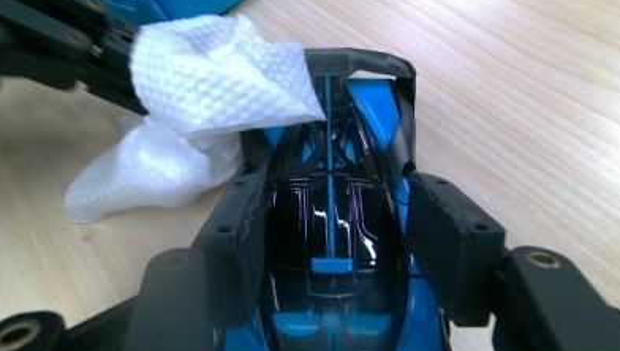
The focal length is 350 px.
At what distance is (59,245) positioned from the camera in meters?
0.135

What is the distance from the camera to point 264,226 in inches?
3.42

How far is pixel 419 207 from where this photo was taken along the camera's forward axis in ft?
0.273

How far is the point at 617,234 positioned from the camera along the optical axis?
130 millimetres

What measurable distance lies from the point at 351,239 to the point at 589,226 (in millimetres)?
108

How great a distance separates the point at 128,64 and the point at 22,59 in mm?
29

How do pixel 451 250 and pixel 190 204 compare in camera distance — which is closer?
pixel 451 250

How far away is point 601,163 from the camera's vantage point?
0.477 ft

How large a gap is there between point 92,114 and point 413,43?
17.0cm

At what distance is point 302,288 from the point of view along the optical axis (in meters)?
0.083

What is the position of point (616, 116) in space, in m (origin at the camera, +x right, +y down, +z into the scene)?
(0.140, -0.027, 0.158)

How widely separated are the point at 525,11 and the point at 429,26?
58 millimetres

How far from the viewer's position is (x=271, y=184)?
0.096 metres

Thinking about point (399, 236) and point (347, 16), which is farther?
point (347, 16)

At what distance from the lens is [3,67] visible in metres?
0.096

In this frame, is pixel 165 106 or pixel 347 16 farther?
pixel 347 16

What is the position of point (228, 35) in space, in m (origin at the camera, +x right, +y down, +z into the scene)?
(-0.027, -0.047, 0.115)

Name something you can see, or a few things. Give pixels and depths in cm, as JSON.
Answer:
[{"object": "blue-and-black toy car", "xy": [332, 253], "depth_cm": 8.4}]
